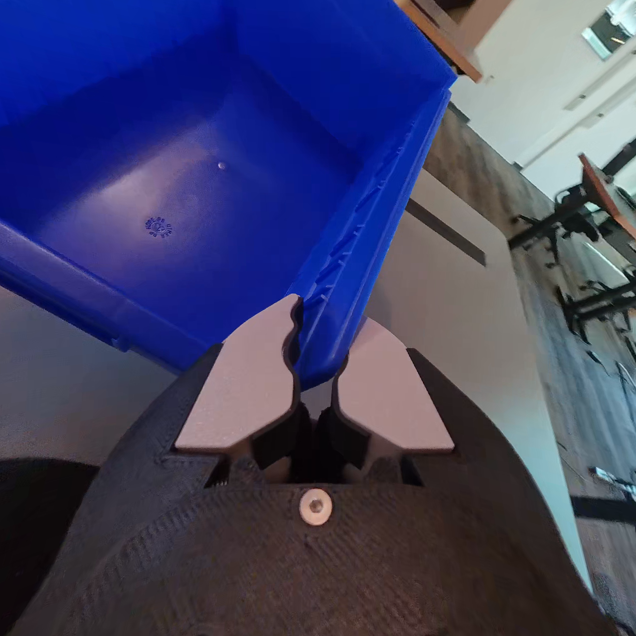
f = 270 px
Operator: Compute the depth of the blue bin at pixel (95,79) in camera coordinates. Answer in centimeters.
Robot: 18.2 centimeters
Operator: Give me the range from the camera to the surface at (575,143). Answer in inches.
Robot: 146.0 inches
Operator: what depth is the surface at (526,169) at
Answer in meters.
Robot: 4.066 meters
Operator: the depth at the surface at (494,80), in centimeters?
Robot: 342.4 centimeters
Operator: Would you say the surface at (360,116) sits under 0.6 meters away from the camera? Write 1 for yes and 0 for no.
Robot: 1
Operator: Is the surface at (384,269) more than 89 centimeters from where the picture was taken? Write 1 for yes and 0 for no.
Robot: 0
